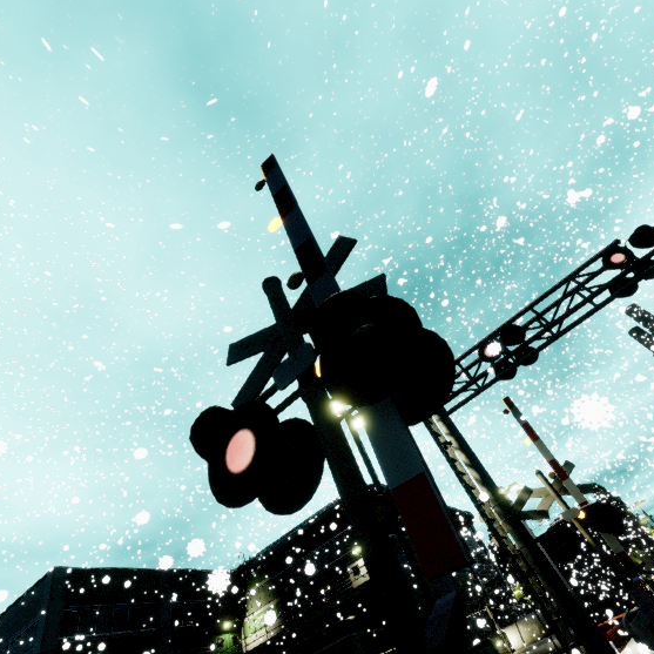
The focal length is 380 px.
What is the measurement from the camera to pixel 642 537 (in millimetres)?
54043

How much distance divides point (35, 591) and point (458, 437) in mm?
31773

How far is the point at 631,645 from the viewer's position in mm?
23308

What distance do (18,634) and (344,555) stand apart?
23.0 meters

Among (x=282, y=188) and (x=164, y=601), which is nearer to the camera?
(x=282, y=188)

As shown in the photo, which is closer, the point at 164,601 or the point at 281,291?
the point at 281,291

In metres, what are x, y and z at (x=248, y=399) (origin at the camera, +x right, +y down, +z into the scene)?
(-0.75, 0.69, 3.47)

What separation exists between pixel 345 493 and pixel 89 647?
32.9 meters

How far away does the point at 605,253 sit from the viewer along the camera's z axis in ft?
37.3

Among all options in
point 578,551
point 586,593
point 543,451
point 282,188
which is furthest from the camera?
point 586,593

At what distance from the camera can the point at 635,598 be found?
905 cm

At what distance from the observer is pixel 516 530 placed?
32.0 ft

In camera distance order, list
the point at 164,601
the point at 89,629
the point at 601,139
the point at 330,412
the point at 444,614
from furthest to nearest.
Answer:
the point at 164,601, the point at 89,629, the point at 601,139, the point at 330,412, the point at 444,614

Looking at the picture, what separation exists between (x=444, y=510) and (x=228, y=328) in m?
4.52

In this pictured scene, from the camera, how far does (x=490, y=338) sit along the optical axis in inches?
485

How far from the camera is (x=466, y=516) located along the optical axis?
140ft

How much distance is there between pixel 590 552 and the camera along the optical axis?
53.1 metres

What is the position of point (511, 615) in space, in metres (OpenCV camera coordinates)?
(18.33, 28.95, 37.63)

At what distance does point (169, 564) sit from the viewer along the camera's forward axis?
4.98 meters

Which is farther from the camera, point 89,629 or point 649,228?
point 89,629

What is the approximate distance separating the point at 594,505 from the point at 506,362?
4.60 m

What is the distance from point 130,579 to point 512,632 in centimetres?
3149

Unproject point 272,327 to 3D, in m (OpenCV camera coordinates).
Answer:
(-0.56, 0.01, 3.81)
